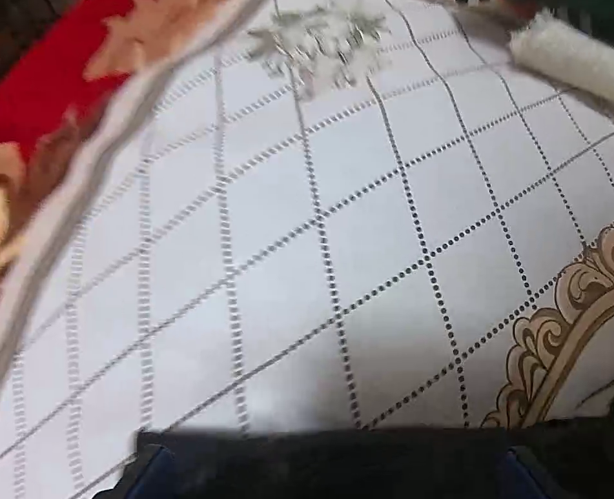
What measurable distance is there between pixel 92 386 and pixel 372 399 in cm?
15.7

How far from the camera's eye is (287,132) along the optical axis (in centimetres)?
25.7

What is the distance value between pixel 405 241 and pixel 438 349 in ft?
0.20

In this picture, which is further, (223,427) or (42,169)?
(42,169)

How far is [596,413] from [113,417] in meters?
0.27

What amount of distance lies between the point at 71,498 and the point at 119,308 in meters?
0.12

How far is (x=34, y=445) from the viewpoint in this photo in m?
0.18

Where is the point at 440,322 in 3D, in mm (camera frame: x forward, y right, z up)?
(189, 67, -35)

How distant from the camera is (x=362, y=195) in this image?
0.23 metres

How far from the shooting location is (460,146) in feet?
0.79

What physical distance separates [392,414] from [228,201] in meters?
0.15

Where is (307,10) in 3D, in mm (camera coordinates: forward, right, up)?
(334, -5, 235)

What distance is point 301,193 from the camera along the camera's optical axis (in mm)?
233

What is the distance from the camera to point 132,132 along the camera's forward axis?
277 millimetres

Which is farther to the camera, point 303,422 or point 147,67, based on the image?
point 147,67

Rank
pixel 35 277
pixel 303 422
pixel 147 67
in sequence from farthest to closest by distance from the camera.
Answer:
pixel 147 67 → pixel 35 277 → pixel 303 422

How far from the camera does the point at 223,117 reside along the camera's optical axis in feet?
0.89

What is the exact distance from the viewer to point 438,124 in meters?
0.25

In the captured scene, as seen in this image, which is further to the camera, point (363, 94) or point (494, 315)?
point (363, 94)

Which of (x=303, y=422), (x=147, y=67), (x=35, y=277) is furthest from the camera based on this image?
(x=147, y=67)

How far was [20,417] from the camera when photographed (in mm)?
189

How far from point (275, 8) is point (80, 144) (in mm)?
218

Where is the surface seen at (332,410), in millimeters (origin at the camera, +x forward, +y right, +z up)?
(176, 12, -76)
